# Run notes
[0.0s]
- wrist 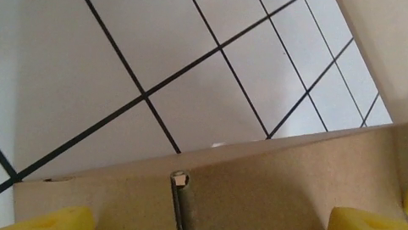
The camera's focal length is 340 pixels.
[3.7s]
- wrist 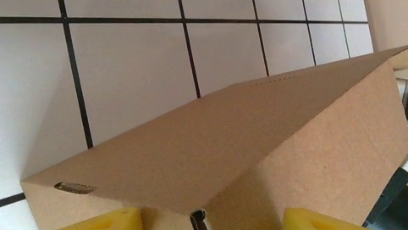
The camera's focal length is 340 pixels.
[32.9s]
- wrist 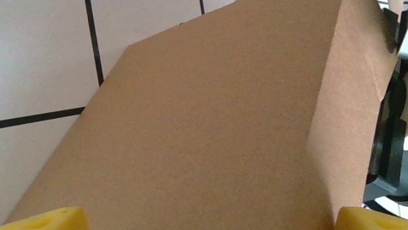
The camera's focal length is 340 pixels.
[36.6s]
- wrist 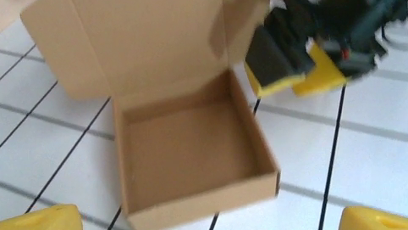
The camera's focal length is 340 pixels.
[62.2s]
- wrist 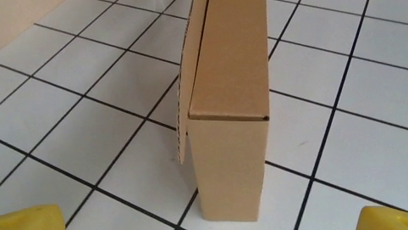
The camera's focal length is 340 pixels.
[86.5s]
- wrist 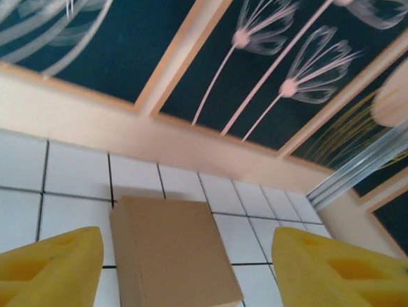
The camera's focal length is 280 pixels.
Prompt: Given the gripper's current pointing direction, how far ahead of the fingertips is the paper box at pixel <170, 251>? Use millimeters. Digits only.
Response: 186

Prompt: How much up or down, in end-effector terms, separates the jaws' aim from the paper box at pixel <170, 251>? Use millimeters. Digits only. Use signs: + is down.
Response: 215

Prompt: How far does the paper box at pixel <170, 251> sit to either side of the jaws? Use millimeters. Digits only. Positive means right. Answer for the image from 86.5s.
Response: -18

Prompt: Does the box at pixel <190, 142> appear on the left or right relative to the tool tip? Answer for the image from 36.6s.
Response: left

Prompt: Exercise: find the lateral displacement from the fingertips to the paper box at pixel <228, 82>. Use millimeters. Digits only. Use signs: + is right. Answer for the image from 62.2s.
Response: 13

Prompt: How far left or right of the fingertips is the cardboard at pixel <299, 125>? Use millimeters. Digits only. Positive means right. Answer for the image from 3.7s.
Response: 31

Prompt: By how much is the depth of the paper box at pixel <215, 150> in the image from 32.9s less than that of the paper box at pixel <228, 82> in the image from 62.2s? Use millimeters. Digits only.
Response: 120

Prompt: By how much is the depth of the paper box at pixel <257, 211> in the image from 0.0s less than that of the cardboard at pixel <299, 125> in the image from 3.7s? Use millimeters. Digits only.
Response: 38

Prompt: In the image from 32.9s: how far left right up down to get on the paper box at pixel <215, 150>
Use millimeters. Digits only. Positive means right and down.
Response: 2, -13

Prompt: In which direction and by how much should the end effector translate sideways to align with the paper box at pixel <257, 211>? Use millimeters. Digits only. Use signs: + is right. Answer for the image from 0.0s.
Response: 11

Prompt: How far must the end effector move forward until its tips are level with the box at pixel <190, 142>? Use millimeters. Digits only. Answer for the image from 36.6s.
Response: 270

